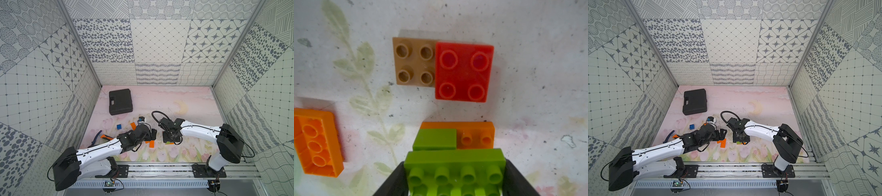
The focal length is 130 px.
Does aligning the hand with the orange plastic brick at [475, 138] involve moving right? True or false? true
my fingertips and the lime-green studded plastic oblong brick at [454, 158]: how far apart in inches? about 0.6 in
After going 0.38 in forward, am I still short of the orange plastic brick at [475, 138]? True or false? true
